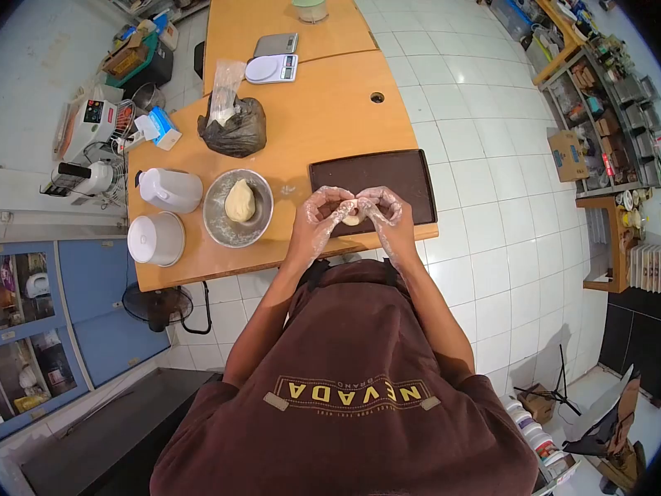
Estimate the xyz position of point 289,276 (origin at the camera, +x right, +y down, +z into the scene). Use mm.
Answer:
(-64, 44, 394)

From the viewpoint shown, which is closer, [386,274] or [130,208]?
[386,274]

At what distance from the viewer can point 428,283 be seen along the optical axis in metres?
0.385

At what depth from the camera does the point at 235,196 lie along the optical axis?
74.9cm

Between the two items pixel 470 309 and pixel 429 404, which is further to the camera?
pixel 470 309

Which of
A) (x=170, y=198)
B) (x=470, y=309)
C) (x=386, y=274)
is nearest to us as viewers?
(x=386, y=274)

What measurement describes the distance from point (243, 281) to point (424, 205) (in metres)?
1.239

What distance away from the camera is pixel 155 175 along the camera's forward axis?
24.47 inches

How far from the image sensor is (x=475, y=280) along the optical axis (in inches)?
55.50

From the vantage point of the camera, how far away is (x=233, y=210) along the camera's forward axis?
2.444ft

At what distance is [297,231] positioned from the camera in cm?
39.6

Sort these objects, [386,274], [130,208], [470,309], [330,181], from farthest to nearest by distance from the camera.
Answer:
[470,309]
[130,208]
[330,181]
[386,274]

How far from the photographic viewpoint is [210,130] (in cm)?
67.6

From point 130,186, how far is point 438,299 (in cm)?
119.4

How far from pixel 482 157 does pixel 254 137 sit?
141.1 centimetres

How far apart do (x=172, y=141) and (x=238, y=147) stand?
0.332m

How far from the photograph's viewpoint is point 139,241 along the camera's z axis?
70.7 cm

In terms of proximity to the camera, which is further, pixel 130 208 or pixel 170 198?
pixel 130 208

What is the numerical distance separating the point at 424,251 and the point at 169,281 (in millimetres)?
1356

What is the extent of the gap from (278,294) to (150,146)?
0.940 meters

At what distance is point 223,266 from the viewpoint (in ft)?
2.730

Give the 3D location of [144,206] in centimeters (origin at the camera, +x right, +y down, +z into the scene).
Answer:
(-75.3, -17.9, 82.1)

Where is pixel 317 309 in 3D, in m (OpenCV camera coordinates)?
(-0.019, 0.089, 0.364)
